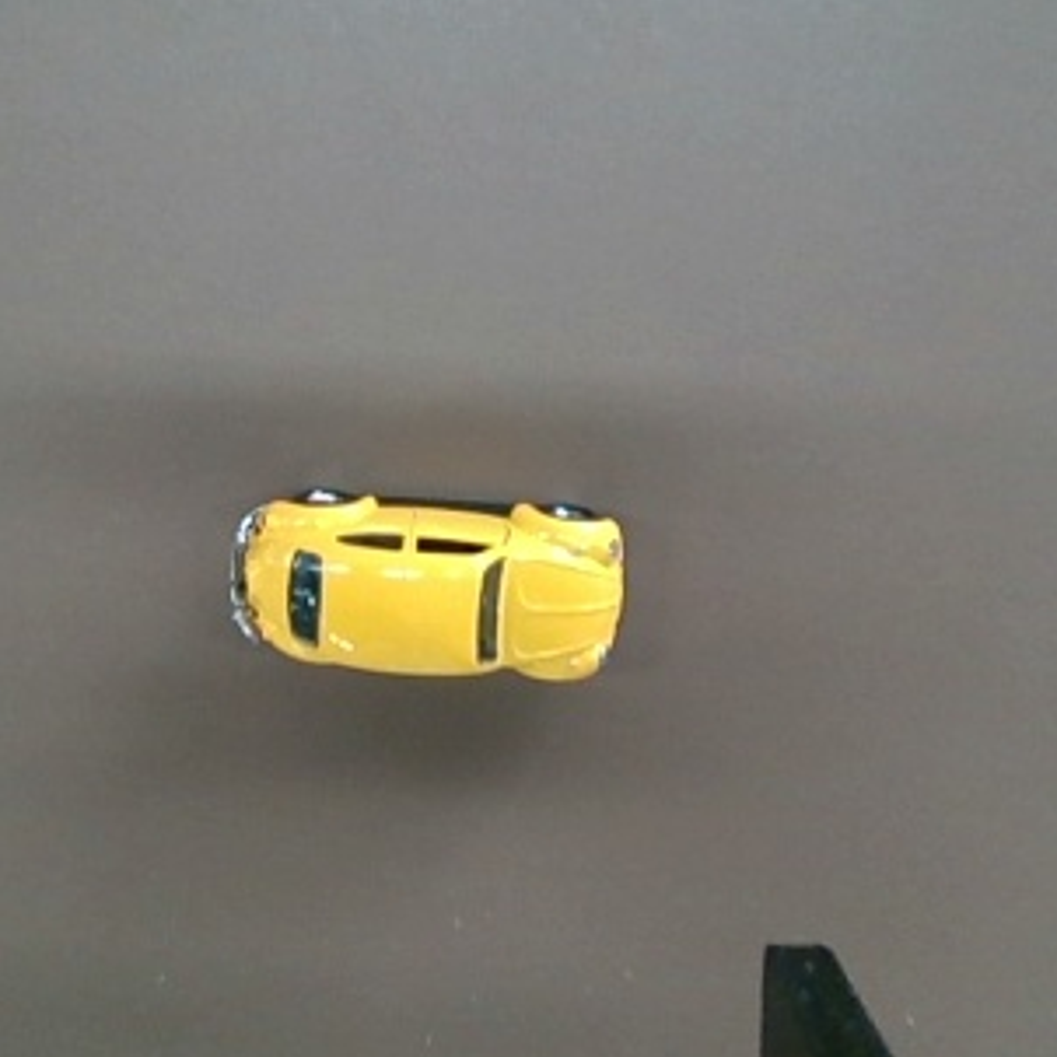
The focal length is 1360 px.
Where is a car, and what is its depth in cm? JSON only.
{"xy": [432, 589], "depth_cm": 36.0}
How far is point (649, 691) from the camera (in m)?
0.403
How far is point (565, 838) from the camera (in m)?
0.415
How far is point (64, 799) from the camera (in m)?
0.415
